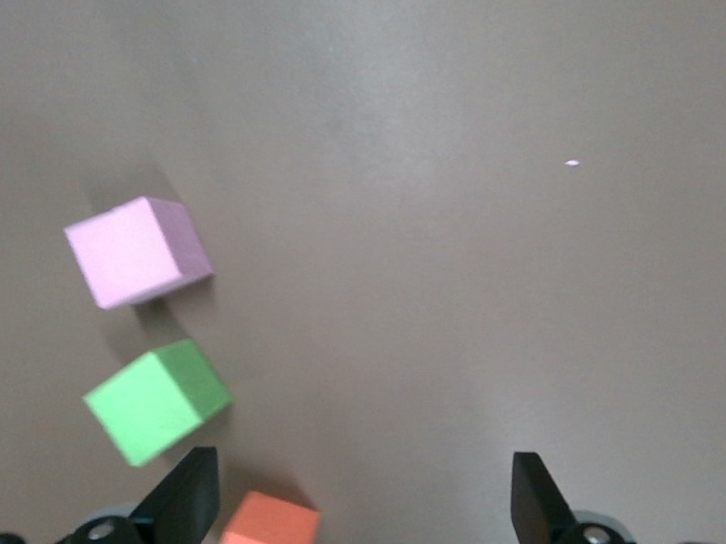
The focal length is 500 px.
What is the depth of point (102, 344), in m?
0.404
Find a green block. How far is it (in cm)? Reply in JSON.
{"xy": [168, 392], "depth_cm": 34.7}
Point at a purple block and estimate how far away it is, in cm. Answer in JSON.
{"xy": [139, 250], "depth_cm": 33.9}
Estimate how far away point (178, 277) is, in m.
0.345
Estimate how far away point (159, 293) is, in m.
0.381
